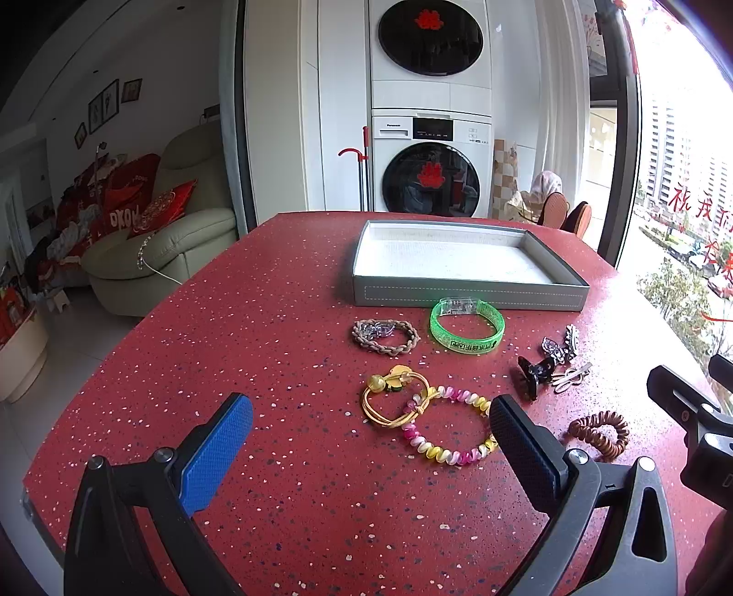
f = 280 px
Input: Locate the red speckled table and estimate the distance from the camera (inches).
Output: (275,367), 9in
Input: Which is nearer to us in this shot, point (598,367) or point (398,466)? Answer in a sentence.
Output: Point (598,367) and point (398,466) differ in depth, and the closer of them is point (398,466).
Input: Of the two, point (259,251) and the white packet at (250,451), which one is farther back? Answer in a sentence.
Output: This photo doesn't show any white packet.
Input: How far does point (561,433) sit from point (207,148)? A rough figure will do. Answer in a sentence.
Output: The direct distance between point (207,148) and point (561,433) works out to 73in.
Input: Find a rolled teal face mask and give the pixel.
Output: No rolled teal face mask in view, so I can't say.
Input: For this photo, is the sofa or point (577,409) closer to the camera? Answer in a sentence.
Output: Between the sofa and point (577,409), the one closer to the camera is point (577,409).
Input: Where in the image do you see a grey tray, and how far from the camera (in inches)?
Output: (467,290), 11in
